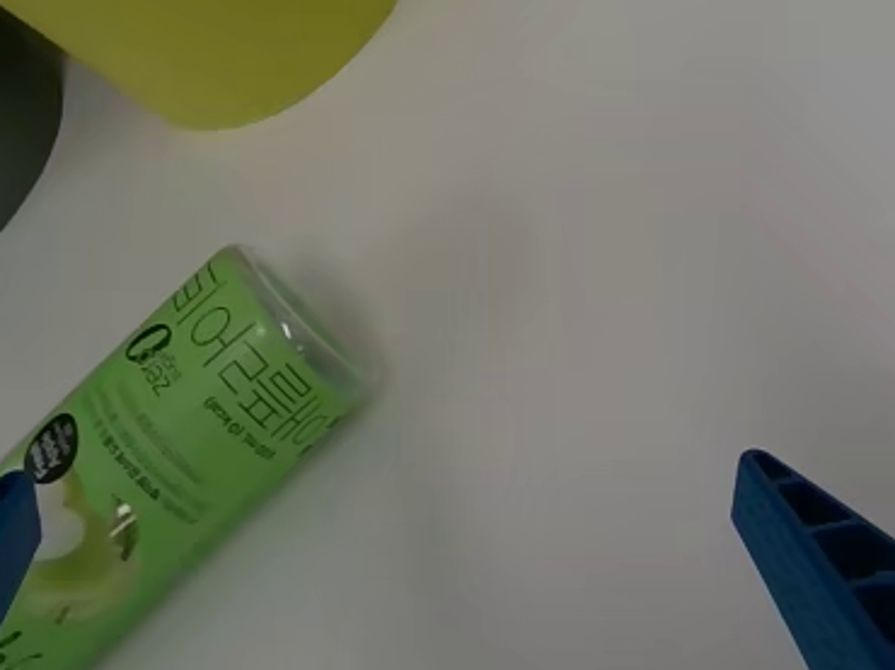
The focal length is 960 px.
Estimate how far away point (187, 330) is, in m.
0.276
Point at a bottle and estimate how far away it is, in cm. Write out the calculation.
Pixel: (233, 383)
Endpoints: (39, 428), (183, 571)
Span in the image = sqrt((183 - 39)**2 + (571 - 428)**2) = 203 px
Real span ~ 6.2 cm
Depth = focal length * real span / span in the image = 960 * 6.2 / 203 = 29.3 cm
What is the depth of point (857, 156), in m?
0.268
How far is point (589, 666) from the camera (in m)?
0.235
